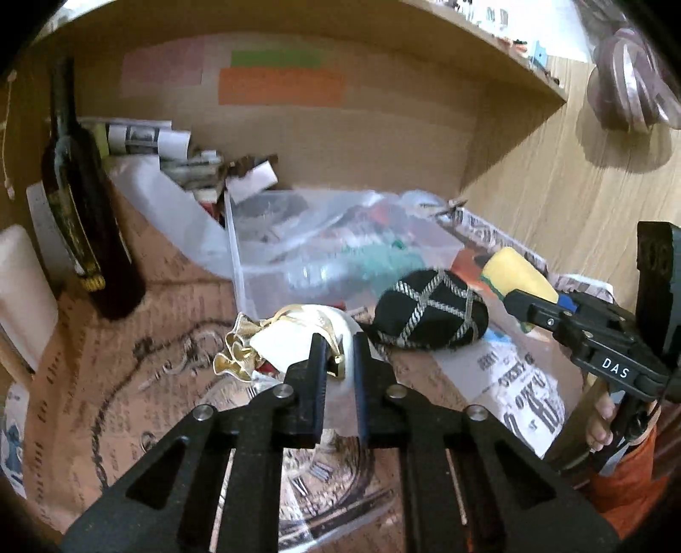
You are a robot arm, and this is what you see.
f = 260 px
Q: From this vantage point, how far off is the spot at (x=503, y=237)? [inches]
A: Somewhere near 18.1 inches.
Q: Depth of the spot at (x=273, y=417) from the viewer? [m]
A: 0.067 metres, roughly.
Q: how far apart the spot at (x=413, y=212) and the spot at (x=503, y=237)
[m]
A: That's roughly 0.251 metres.
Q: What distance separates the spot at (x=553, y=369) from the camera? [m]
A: That's 0.218 metres.
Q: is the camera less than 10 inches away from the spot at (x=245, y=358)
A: yes
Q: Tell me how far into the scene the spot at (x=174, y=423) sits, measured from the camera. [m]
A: About 0.141 metres from the camera.
